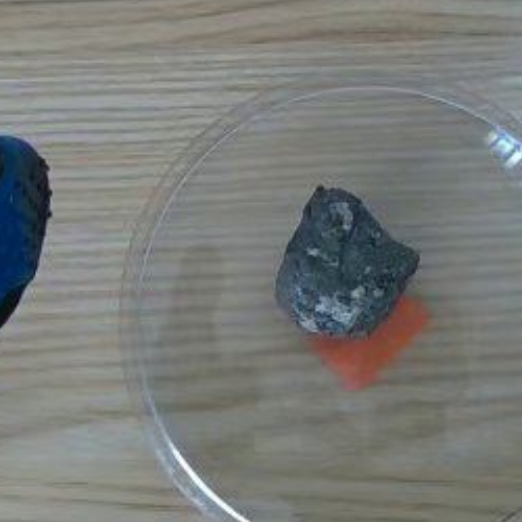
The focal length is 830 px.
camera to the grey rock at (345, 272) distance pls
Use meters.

roughly 0.149 m

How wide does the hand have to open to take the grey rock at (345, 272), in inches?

roughly 0.9 in

